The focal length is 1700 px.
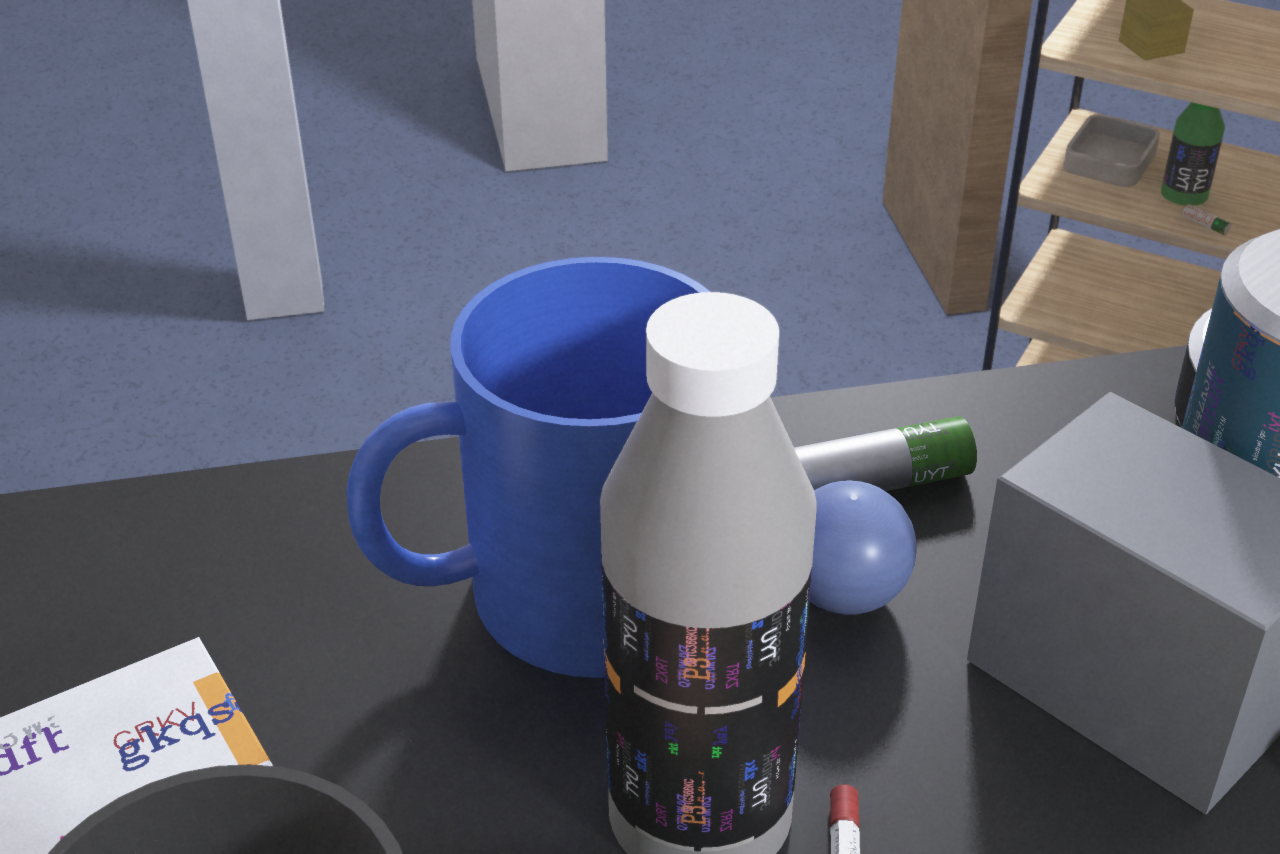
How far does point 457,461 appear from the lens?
61.3 cm

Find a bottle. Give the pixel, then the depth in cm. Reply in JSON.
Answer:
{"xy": [706, 591], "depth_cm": 40.0}

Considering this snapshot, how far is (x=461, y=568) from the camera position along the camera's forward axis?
0.533 meters

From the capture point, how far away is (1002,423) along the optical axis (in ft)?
2.061

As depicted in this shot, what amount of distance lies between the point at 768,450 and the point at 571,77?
2.133m

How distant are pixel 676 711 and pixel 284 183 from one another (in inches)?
70.98

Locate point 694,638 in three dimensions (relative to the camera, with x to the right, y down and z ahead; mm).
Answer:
(13, 51, 411)

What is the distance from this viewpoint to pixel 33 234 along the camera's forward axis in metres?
2.419

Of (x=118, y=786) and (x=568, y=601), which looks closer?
(x=118, y=786)

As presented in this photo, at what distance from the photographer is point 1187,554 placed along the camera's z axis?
46.2 centimetres

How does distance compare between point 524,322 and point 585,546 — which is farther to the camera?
point 524,322

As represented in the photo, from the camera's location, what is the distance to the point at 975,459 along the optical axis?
593 millimetres

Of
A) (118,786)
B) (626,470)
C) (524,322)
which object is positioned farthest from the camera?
(524,322)

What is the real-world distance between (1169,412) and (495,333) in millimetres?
264

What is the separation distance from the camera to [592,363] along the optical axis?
555mm

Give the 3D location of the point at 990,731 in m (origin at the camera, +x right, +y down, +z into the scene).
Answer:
(0.106, 0.092, 0.515)

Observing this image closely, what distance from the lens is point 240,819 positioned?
0.365 meters

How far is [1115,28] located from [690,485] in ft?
5.023

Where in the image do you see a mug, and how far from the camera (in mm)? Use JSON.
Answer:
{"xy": [527, 458], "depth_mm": 481}
